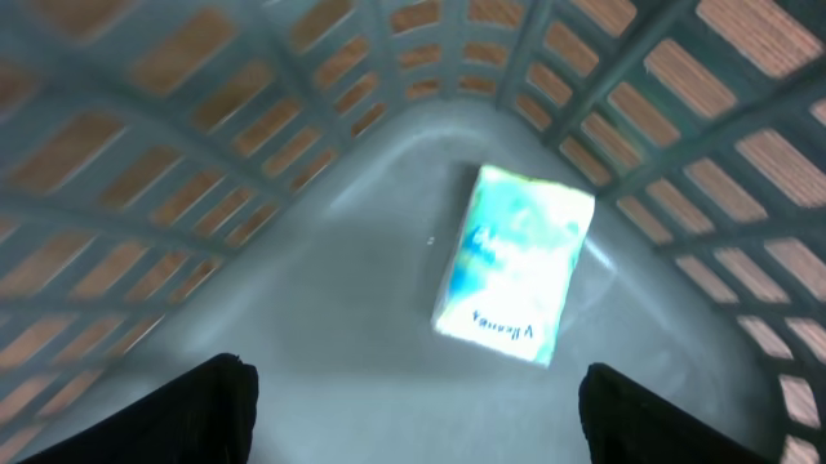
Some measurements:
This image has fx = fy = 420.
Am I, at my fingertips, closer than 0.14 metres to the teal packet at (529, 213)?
Yes

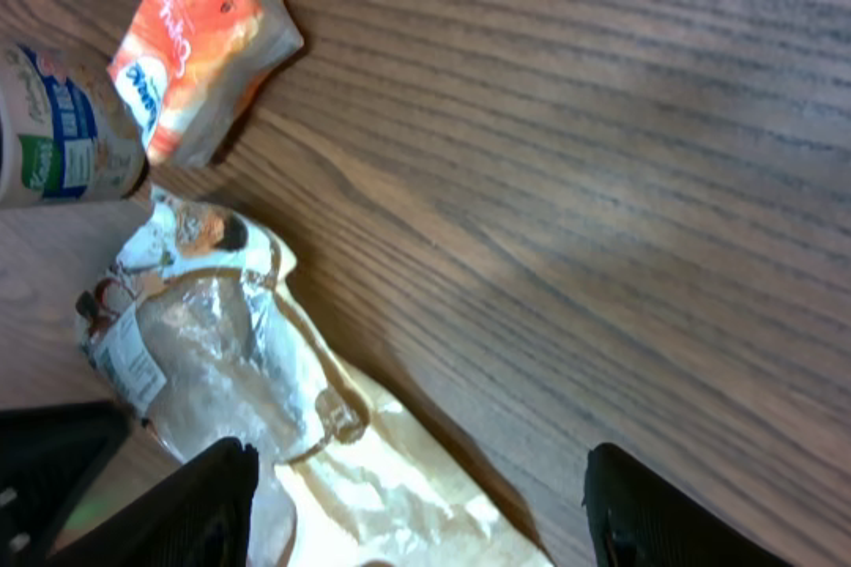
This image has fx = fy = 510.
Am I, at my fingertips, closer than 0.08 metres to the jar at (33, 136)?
No

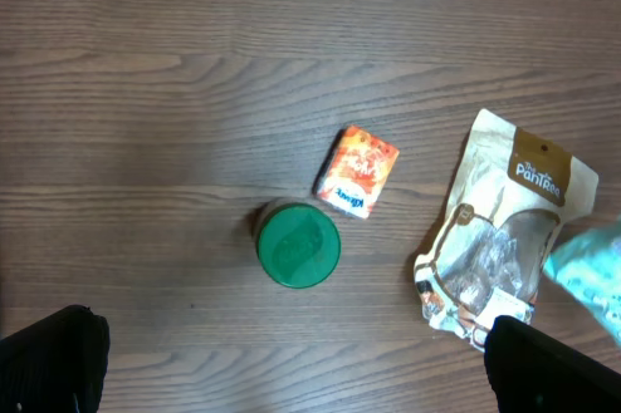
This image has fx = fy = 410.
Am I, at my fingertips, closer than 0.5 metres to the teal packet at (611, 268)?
Yes

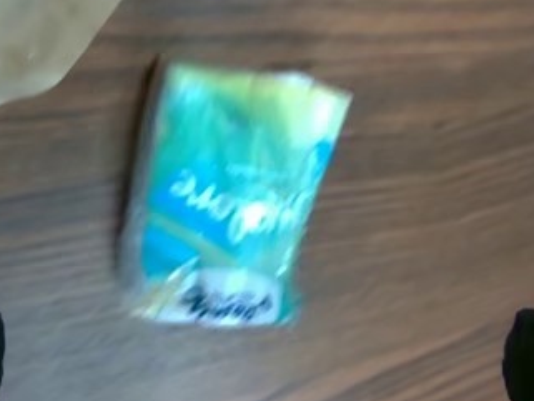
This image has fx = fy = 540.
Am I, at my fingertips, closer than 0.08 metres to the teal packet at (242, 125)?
Yes

